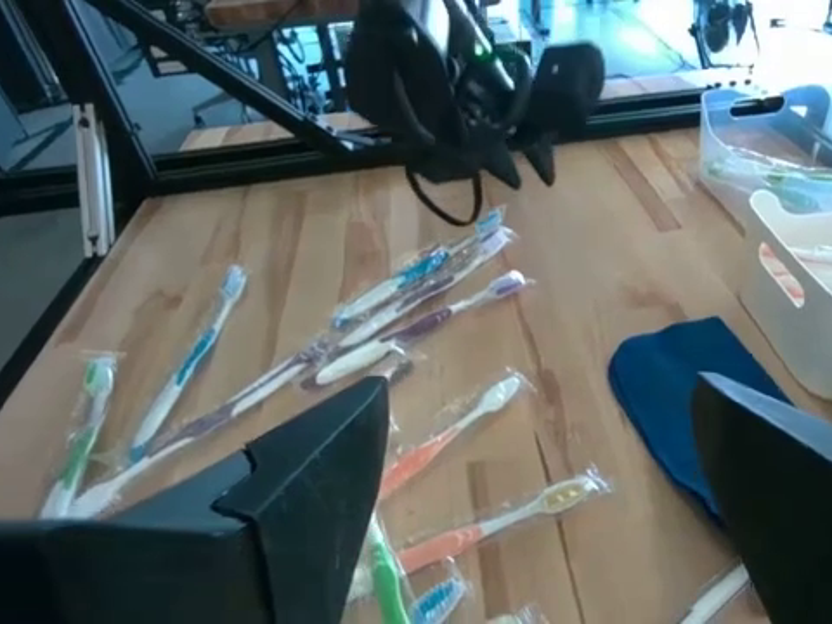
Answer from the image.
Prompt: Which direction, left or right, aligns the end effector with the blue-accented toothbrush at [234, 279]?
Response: Should be left.

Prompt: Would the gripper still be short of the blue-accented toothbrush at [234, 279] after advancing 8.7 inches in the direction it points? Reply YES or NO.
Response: YES

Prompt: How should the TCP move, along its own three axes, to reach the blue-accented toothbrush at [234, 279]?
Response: Shift 9.3 inches left, 3.6 inches down and 14.1 inches forward.

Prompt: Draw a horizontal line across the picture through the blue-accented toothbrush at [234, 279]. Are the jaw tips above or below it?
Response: In the picture, the jaw tips are below the blue-accented toothbrush at [234, 279].

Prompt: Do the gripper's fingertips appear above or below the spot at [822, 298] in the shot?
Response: The gripper's fingertips appear below the spot at [822, 298] in the shot.

